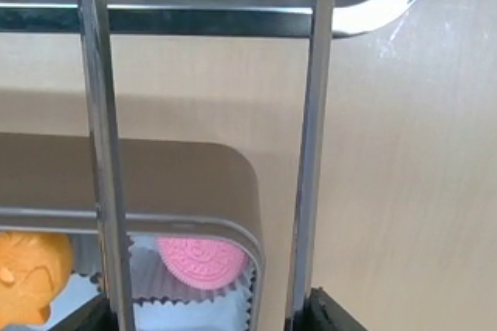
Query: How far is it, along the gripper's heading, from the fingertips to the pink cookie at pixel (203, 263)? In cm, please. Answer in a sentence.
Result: The fingertips would come level with the pink cookie at pixel (203, 263) after a forward move of 7.3 centimeters.
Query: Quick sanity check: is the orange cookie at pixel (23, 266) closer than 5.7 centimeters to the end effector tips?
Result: no
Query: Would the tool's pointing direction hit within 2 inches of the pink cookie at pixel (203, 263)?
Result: no
